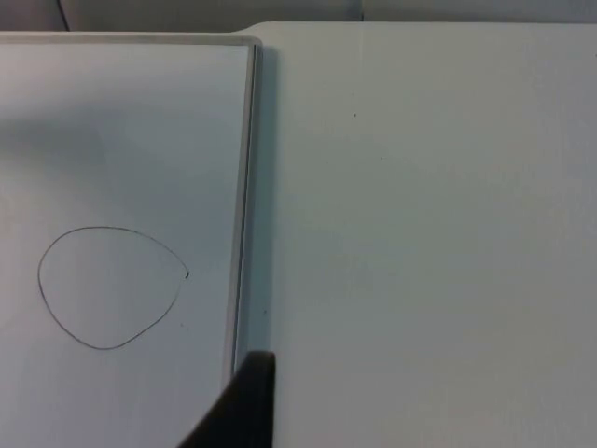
range to point x=427, y=70: 0.639 m.
lens-to-point x=41, y=355 distance: 0.406 m.
point x=528, y=428 z distance from camera: 0.375 m.
